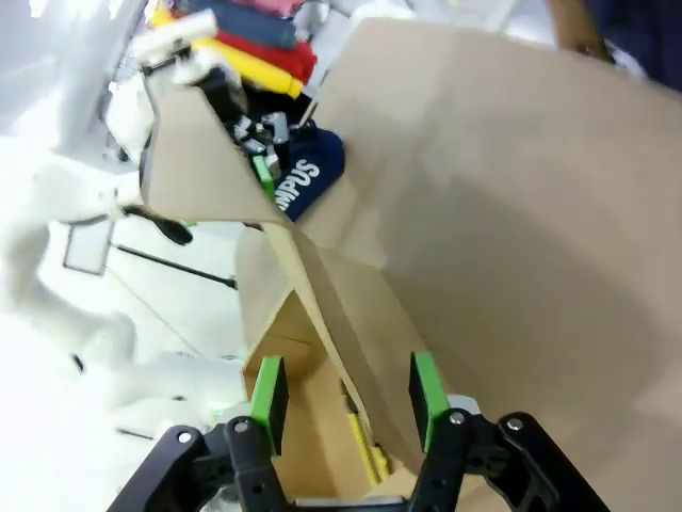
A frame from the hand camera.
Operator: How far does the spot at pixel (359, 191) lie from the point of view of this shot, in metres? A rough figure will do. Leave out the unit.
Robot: 0.49
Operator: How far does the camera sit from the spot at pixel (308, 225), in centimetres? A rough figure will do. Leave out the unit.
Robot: 59
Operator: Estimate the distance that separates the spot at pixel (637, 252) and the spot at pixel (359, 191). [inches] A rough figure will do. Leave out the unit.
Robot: 14
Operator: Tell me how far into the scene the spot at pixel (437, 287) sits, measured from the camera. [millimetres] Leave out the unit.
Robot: 337
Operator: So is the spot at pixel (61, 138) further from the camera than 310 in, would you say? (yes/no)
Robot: No
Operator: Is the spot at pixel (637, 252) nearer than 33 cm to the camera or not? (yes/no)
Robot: Yes
